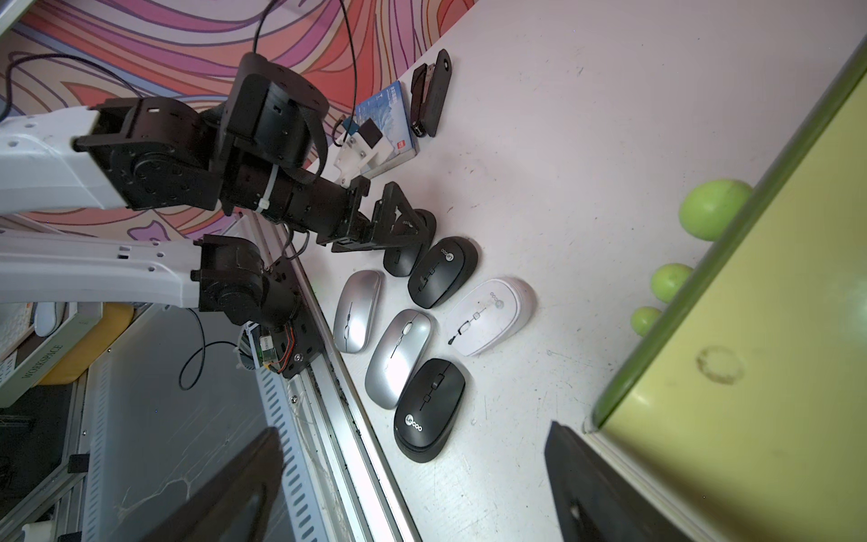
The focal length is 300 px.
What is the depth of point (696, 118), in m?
0.345
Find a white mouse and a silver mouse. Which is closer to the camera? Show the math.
White mouse: at (495, 309), depth ≈ 32.3 cm
Silver mouse: at (402, 345), depth ≈ 36.4 cm
Compare the depths: 32.3 < 36.4
Closer to the camera: white mouse
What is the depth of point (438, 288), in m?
0.373
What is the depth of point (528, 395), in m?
0.304
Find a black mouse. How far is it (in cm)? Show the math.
Location: (426, 413)
Opposite edges: (401, 396), (454, 422)
Size in the image = √((454 − 401)² + (422 − 396)²) = 59 px
Real size ≈ 6.0 cm
Depth = focal length × real size / size in the image = 300 × 6.0 / 59 = 30.5 cm
